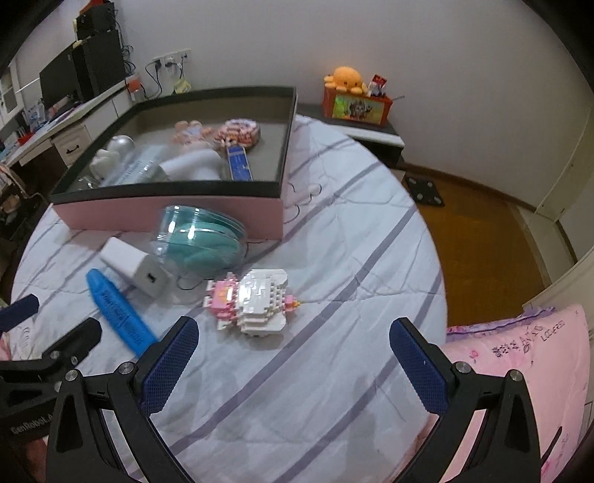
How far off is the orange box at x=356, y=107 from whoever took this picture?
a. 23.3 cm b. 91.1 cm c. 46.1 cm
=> b
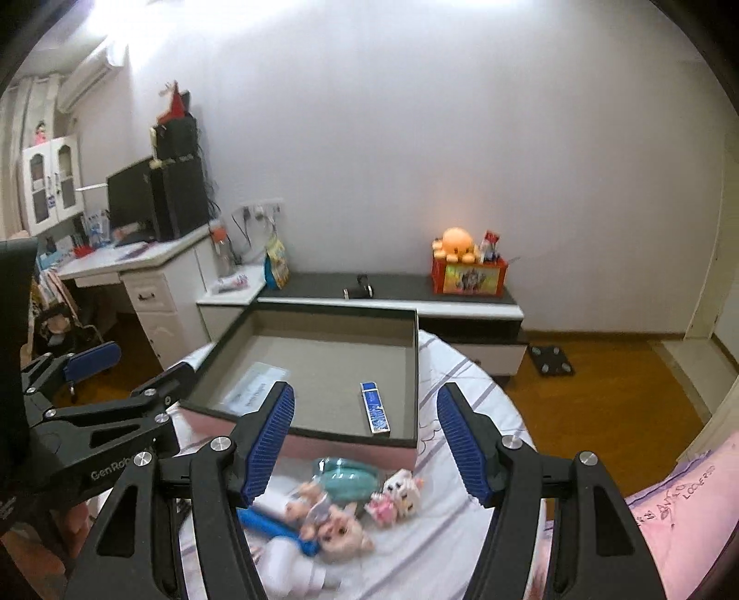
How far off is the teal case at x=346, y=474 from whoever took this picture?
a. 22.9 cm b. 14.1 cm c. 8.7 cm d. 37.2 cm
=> a
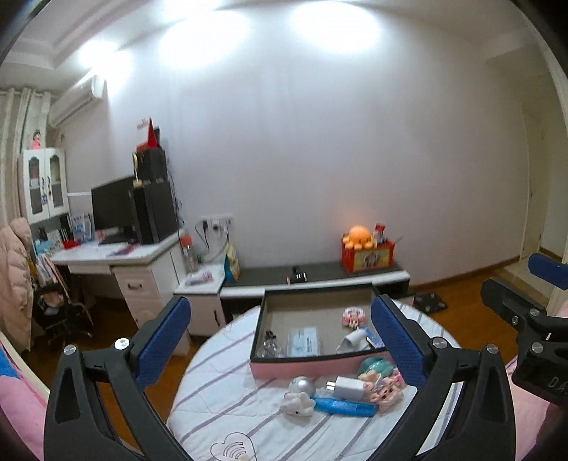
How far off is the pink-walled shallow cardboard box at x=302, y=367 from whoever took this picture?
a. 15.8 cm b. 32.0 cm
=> b
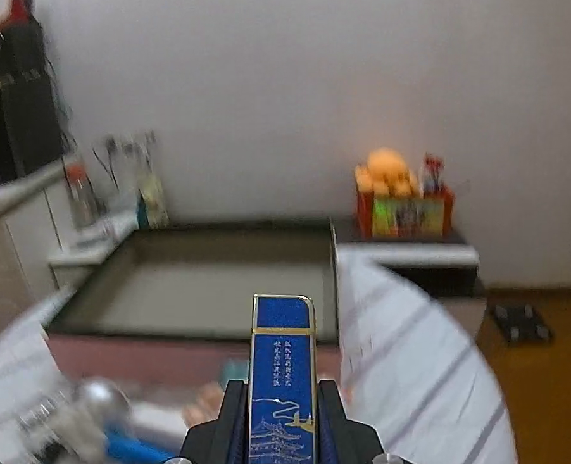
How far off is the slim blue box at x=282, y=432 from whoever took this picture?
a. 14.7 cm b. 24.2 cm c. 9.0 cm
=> c
